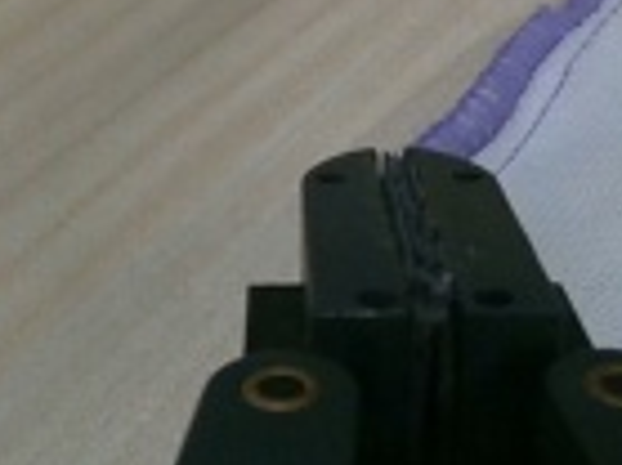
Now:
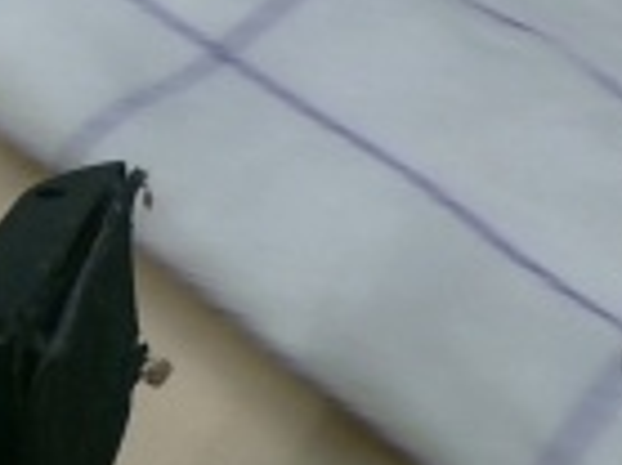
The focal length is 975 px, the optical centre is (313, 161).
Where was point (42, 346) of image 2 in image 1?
on the gripper
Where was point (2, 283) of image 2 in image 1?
on the gripper
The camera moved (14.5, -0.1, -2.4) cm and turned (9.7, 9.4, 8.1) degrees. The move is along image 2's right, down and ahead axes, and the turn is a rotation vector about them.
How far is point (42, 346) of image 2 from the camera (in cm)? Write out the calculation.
Match in image 1: it moves with the camera, so can't triangulate
Depth by eye ≈ 7.1 cm
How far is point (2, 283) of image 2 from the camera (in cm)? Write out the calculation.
Match in image 1: it moves with the camera, so can't triangulate
Depth by eye ≈ 7.4 cm
